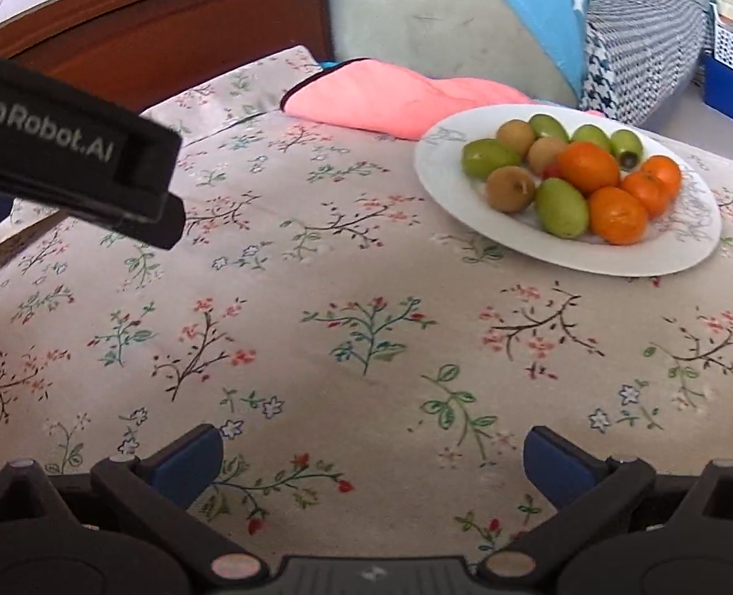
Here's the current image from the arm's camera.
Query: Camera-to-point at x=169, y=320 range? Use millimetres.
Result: around 226 millimeters
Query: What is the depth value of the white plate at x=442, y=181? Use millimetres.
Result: around 269 millimeters
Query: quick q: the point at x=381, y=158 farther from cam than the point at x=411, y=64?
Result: no
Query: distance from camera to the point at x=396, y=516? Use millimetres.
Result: around 146 millimeters
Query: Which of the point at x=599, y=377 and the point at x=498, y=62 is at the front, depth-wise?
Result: the point at x=599, y=377
